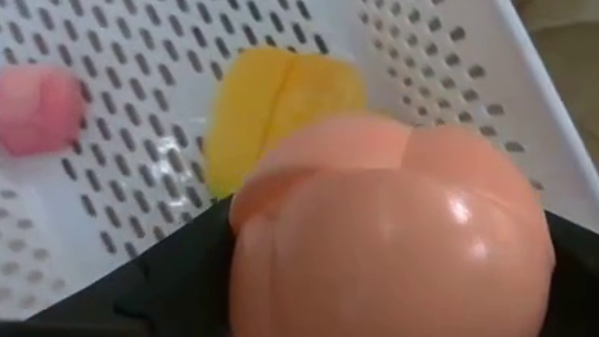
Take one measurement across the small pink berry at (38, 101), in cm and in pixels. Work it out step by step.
Real size ≈ 2.9 cm
Edge pixels: (38, 65), (38, 153)
Size in pixels = 153 − 65 = 88 px
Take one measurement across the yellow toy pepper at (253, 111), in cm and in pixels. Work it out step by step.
Real size ≈ 4.9 cm
Edge pixels: (205, 142), (335, 59)
Size in pixels = √((335 − 205)² + (142 − 59)²) = 154 px
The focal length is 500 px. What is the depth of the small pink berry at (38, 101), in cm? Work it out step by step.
Depth = focal length × real size / size in pixels = 500 × 2.9 / 88 = 16.5 cm
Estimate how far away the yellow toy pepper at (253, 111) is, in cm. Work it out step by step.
Depth = focal length × real size / size in pixels = 500 × 4.9 / 154 = 15.9 cm
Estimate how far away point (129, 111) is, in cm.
17.7
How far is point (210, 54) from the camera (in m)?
0.182
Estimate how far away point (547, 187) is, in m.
0.129
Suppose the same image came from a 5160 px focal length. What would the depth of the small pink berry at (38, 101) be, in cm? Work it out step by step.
Depth = focal length × real size / size in pixels = 5160 × 2.9 / 88 = 170.0 cm
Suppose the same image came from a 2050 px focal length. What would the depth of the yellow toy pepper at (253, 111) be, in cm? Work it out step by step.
Depth = focal length × real size / size in pixels = 2050 × 4.9 / 154 = 65.2 cm
